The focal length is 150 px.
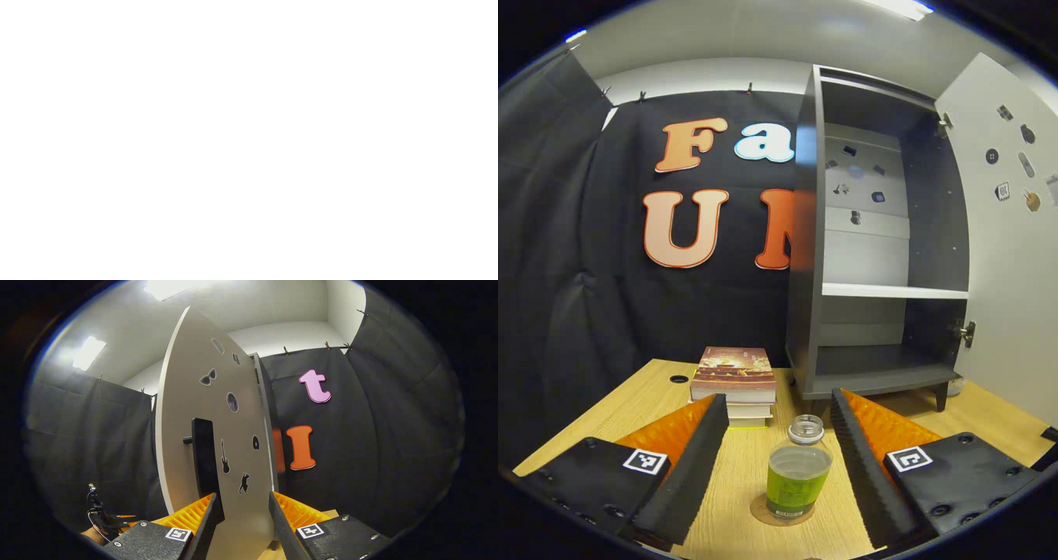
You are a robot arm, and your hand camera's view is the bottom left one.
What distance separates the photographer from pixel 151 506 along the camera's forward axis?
0.86m

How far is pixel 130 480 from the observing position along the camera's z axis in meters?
0.80

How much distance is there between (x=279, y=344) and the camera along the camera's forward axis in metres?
1.44

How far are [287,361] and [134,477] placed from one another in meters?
1.58

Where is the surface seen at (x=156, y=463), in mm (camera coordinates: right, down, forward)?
(-779, 408, 974)

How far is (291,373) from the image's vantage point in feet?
2.72

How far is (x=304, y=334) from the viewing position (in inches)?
52.98

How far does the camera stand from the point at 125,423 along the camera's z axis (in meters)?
0.90

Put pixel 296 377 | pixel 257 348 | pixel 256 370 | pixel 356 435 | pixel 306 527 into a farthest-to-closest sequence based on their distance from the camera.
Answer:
1. pixel 257 348
2. pixel 296 377
3. pixel 356 435
4. pixel 256 370
5. pixel 306 527

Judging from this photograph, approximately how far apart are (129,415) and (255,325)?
2001 millimetres

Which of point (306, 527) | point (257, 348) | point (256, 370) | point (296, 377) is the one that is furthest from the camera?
point (257, 348)

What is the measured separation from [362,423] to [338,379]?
0.31 meters

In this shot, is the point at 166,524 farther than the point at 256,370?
No

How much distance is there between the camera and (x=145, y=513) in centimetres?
77.6

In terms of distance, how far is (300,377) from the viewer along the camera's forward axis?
0.80 metres

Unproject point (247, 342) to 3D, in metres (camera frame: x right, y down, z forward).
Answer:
(-0.003, -1.129, 1.603)

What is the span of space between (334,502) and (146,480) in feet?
4.75

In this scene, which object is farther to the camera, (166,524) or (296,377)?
(296,377)

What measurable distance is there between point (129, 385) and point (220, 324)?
205.3 centimetres

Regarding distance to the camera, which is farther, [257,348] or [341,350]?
[257,348]

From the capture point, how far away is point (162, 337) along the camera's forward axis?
4.747ft

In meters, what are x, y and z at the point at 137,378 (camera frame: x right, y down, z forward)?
(-2.017, -0.901, 1.947)

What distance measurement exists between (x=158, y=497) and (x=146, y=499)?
14.1 cm
